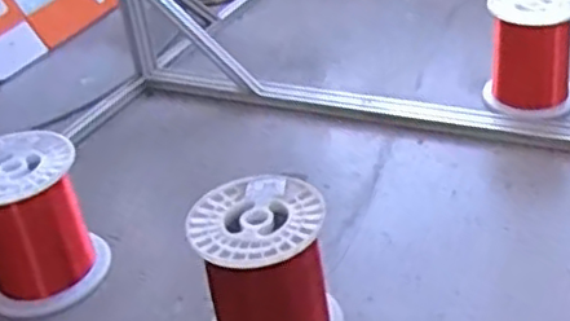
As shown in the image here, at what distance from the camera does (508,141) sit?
1634 millimetres

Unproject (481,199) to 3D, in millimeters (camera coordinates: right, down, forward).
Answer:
(370, 74, 1496)

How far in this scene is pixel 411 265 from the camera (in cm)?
139.2

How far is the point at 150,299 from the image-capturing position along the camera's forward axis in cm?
139.4

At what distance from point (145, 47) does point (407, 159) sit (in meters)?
0.824

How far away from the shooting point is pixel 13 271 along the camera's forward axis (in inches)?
53.14

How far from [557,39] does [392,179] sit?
471 millimetres

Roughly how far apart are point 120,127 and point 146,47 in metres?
0.335

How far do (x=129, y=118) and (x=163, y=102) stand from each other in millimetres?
91

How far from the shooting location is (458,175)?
61.26 inches

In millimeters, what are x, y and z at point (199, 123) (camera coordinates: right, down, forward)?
(-187, -85, 1850)

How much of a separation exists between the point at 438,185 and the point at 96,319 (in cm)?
65.4

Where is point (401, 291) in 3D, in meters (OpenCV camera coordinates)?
(0.196, 0.218, 1.350)

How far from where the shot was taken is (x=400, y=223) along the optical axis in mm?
1484

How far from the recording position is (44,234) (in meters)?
1.350

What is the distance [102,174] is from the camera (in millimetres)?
1749

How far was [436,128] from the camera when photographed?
170.4 cm
